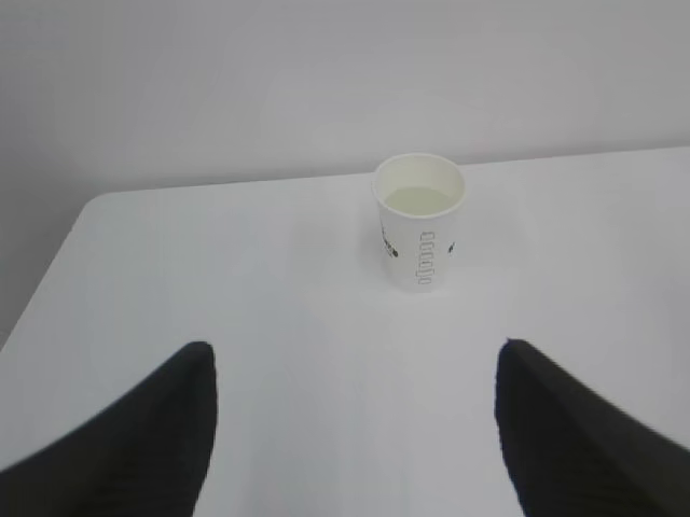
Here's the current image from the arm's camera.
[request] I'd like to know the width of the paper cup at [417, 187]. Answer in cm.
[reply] approx. 6.2 centimetres
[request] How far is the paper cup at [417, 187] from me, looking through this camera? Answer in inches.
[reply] approx. 19.8 inches
